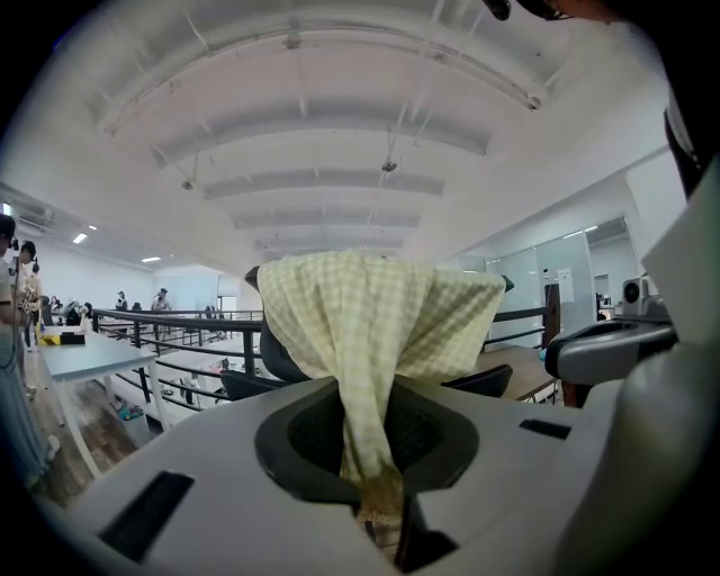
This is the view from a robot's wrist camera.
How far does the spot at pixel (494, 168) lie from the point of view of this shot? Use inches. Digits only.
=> 78.8
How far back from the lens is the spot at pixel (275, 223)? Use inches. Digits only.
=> 164.6
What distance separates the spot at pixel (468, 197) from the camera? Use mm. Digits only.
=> 2747
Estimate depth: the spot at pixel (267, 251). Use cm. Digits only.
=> 535.1
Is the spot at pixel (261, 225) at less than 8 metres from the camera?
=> Yep.
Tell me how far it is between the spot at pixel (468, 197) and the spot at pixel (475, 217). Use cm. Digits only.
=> 46.4
